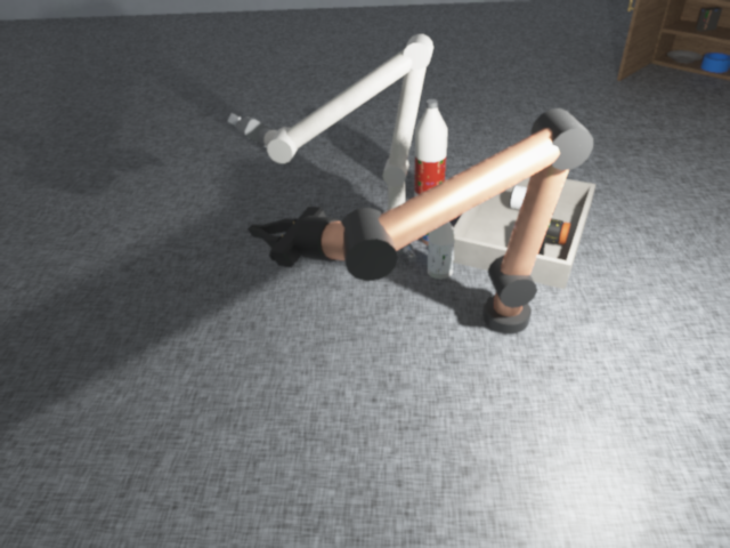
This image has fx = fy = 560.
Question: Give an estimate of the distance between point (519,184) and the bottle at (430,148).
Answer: 0.32 meters

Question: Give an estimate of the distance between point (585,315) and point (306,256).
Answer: 0.71 meters

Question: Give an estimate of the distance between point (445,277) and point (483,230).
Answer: 0.24 meters

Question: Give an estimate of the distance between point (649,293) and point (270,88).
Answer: 1.82 meters

